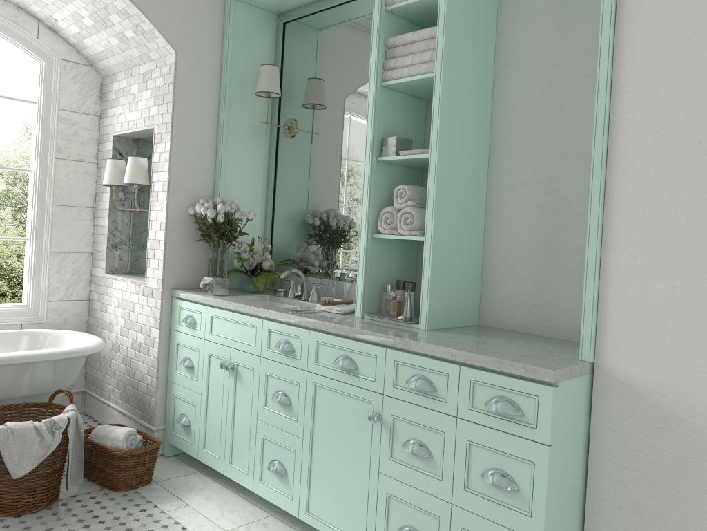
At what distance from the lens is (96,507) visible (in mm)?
3377

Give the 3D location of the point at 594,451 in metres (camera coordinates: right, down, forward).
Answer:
(0.94, 0.82, 2.38)

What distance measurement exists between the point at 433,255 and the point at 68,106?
3403 mm

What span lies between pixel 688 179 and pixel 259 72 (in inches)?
126

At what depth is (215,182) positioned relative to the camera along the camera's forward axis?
438 cm

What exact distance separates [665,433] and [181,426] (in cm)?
295

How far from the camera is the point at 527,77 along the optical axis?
3.12 metres

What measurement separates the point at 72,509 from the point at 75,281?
2063mm

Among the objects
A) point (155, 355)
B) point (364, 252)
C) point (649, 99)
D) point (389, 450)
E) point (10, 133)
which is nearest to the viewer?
point (649, 99)

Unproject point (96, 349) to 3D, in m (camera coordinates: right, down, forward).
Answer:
(-1.70, 0.73, 4.05)

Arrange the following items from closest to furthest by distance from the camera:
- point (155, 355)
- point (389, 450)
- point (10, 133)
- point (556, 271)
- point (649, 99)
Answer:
1. point (649, 99)
2. point (389, 450)
3. point (556, 271)
4. point (155, 355)
5. point (10, 133)

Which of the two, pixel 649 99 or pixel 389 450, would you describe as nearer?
pixel 649 99

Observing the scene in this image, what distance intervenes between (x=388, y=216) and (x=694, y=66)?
155 cm

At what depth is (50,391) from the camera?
12.7ft

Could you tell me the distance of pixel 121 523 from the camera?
3.21 m

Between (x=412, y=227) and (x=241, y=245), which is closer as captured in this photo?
(x=412, y=227)

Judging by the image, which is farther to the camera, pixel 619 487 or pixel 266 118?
pixel 266 118

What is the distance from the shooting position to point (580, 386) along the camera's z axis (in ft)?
7.70

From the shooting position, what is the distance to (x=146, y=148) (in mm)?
4778

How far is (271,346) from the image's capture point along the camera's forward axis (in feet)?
11.1

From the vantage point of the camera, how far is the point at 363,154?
3935 mm

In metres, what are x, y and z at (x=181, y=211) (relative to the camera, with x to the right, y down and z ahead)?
(-1.18, -0.20, 4.22)

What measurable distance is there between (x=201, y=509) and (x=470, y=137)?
99.0 inches
